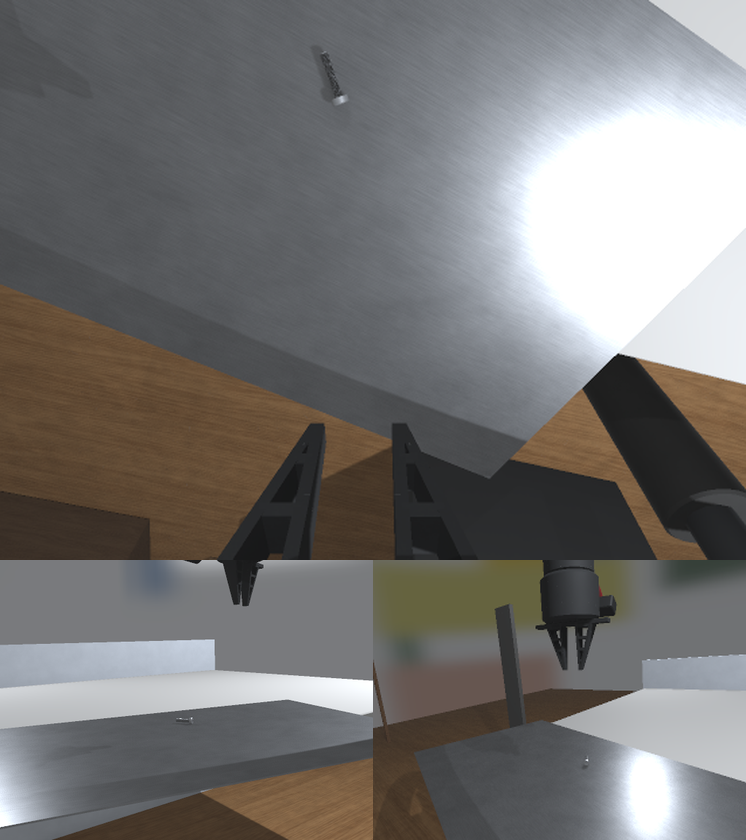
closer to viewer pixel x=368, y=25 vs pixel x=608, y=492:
pixel x=368, y=25
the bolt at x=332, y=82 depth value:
24.7 cm
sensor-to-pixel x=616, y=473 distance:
134.7 cm
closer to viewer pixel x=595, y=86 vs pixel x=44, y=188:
pixel x=595, y=86
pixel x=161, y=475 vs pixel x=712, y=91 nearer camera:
pixel x=712, y=91
